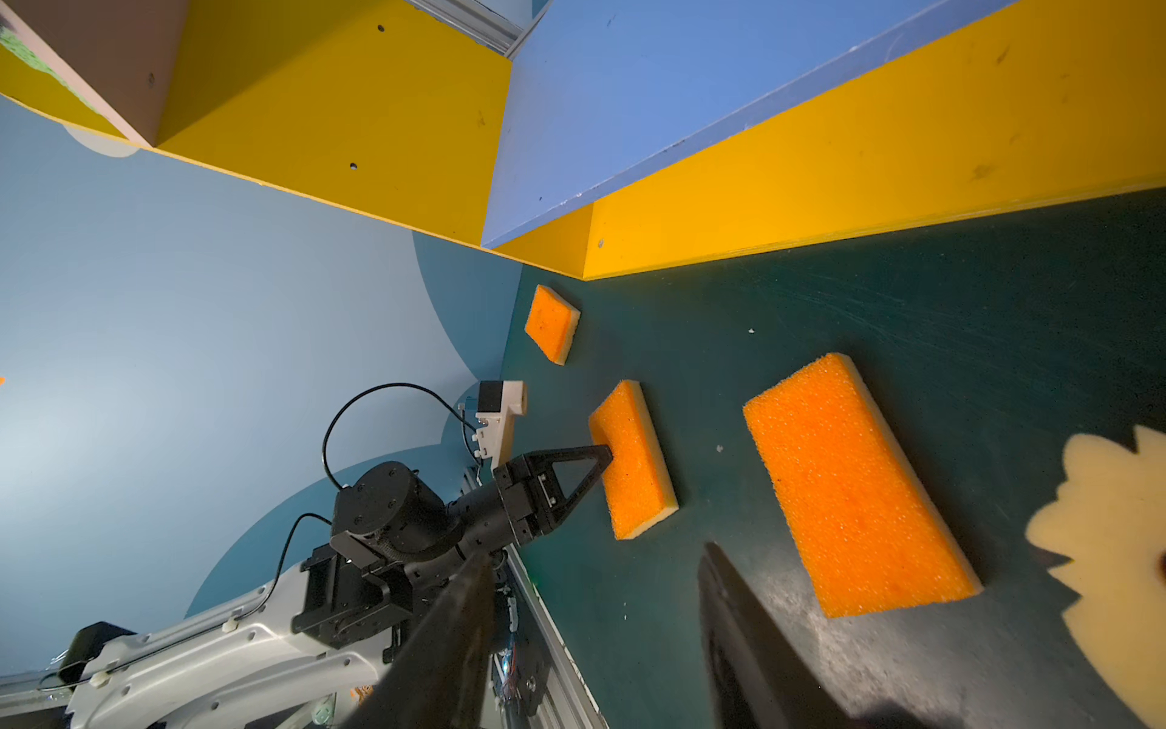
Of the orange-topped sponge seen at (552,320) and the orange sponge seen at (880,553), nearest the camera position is the orange sponge.
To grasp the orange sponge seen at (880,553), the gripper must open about 6.9 cm.
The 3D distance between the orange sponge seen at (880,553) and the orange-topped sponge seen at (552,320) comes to 41.3 cm.
